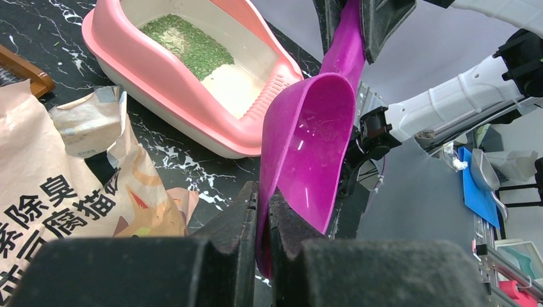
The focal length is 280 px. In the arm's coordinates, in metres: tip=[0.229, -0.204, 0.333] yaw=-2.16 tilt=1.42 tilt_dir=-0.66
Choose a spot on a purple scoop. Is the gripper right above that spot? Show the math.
Purple scoop: pixel (310, 114)
Spot straight below the gripper: (262, 189)
Error right in the image ≈ 0.030 m
Error up in the image ≈ 0.055 m
Image right, in the arm's axes = (cos(yaw), sin(yaw)) = (cos(-2.16), sin(-2.16)) = (-0.556, -0.831)
Image up, in the arm's axes = (-sin(yaw), cos(yaw)) = (0.831, -0.556)
Move = error right × image right + error up × image up = 0.030 × (-0.556, -0.831) + 0.055 × (0.831, -0.556) = (0.029, -0.056) m
Target = tip + move = (0.229, -0.204) + (0.029, -0.056) = (0.258, -0.260) m
Distance to move = √(0.029² + (-0.056)²) = 0.063 m
Lined up (within 0.02 m)? 0.063 ≥ 0.02, so no
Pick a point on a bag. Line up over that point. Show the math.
Bag: pixel (84, 190)
Spot straight below the gripper: (262, 189)
Error right in the image ≈ -0.101 m
Error up in the image ≈ 0.030 m
Image right, in the arm's axes = (cos(yaw), sin(yaw)) = (cos(-2.16), sin(-2.16)) = (-0.556, -0.831)
Image up, in the arm's axes = (-sin(yaw), cos(yaw)) = (0.831, -0.556)
Move = error right × image right + error up × image up = -0.101 × (-0.556, -0.831) + 0.030 × (0.831, -0.556) = (0.081, 0.067) m
Target = tip + move = (0.229, -0.204) + (0.081, 0.067) = (0.310, -0.137) m
Distance to move = √(0.081² + 0.067²) = 0.105 m
Lined up to begin with (within 0.02 m)? 0.105 ≥ 0.02, so no
